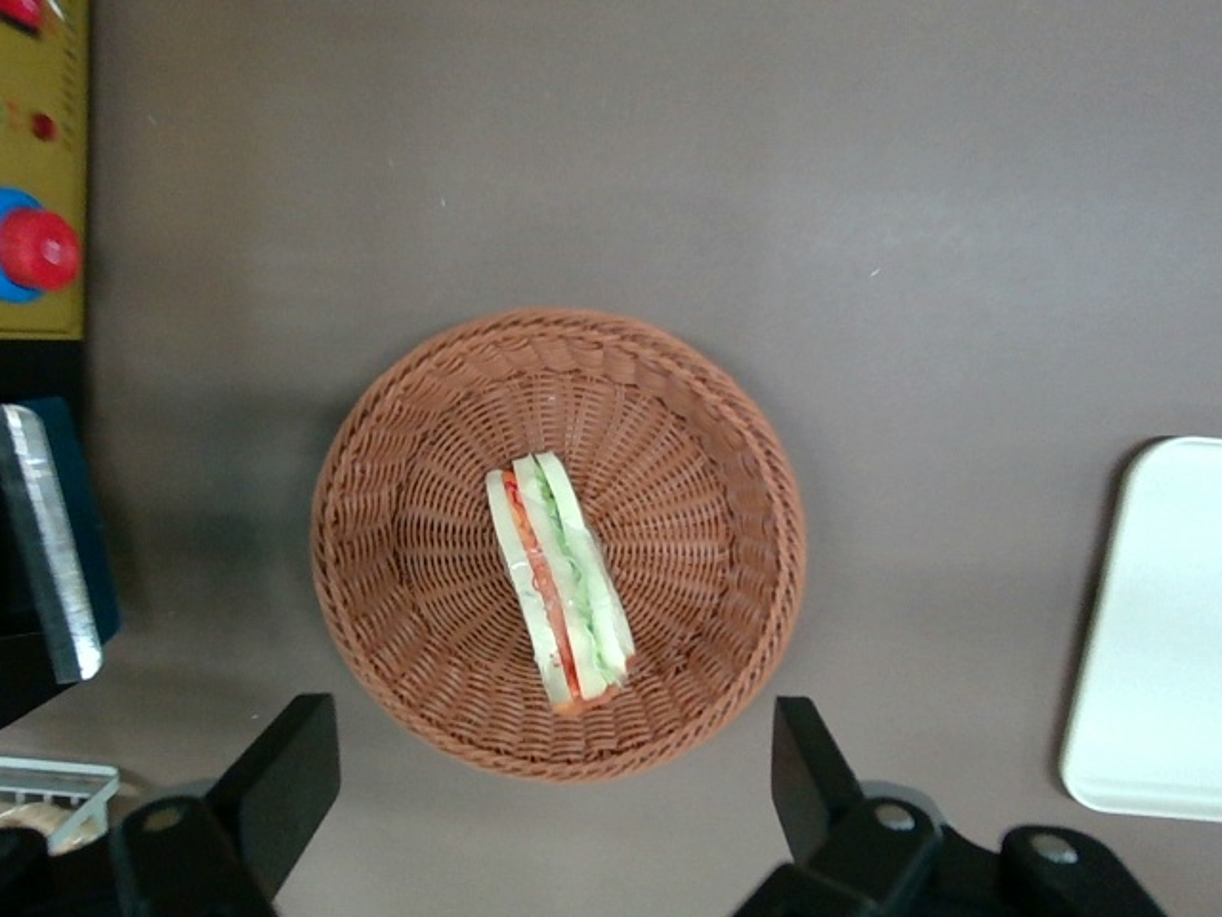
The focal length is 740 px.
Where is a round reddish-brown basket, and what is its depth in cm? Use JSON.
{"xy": [697, 411], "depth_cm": 44.0}
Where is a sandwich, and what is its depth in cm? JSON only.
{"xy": [556, 583], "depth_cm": 40.3}
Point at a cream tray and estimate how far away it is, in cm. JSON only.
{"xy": [1156, 650], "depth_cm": 49.1}
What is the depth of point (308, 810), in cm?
13.4
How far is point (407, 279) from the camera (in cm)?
45.9
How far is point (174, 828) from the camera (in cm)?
10.2
